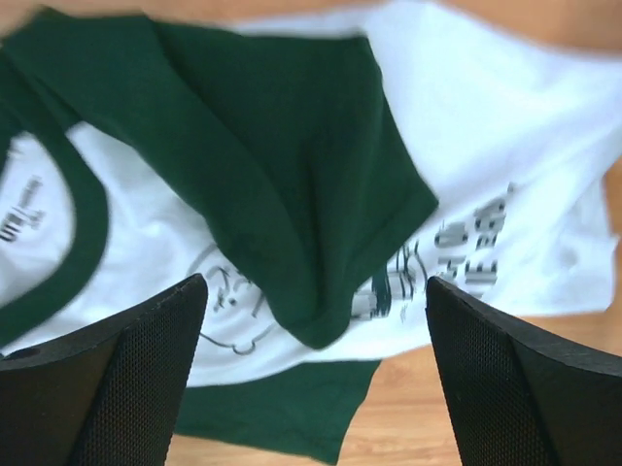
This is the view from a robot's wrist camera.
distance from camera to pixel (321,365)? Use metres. 0.346 m.
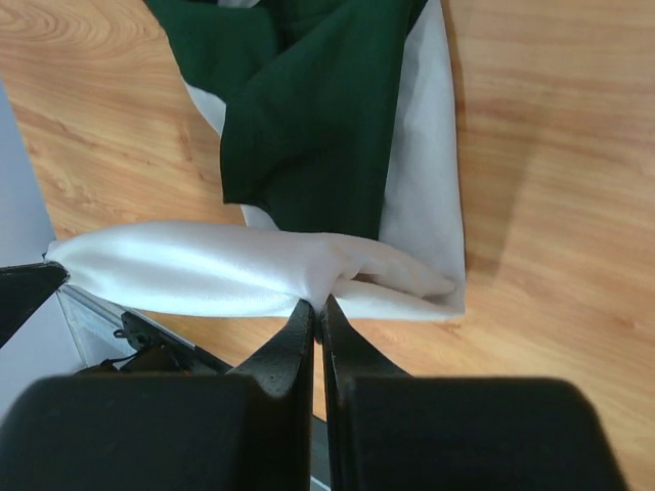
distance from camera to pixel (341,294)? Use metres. 0.155 m.
